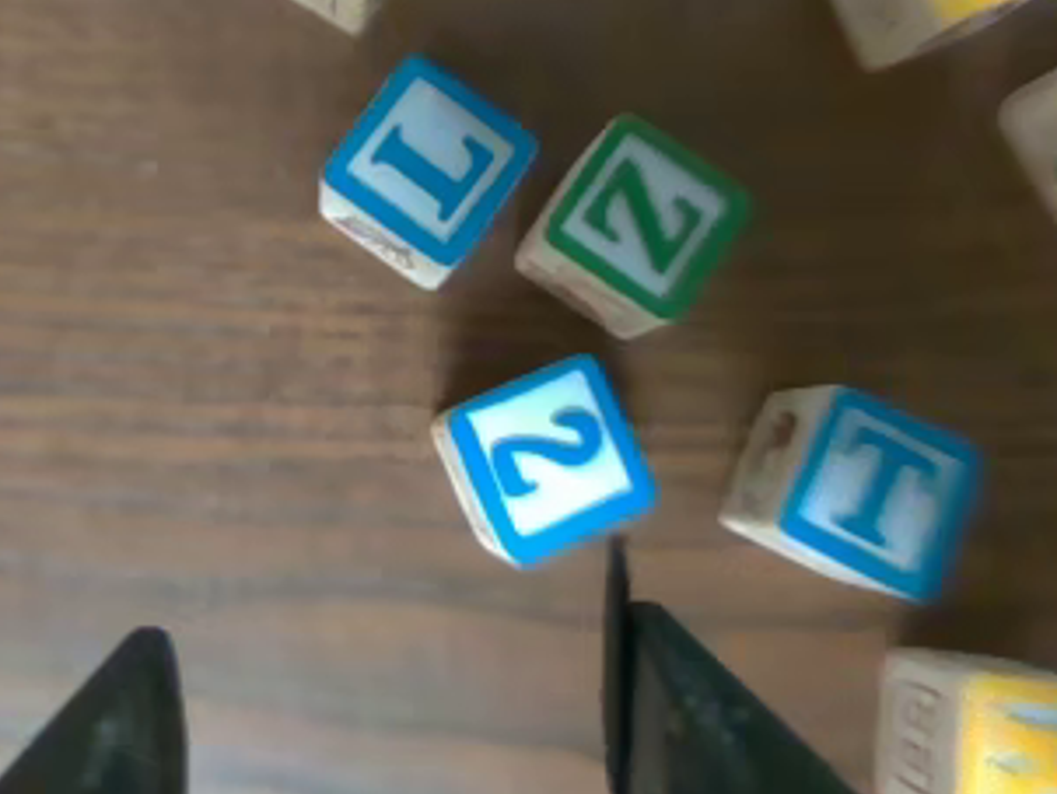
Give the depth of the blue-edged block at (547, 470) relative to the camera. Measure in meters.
0.201
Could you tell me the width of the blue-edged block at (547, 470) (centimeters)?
3.2
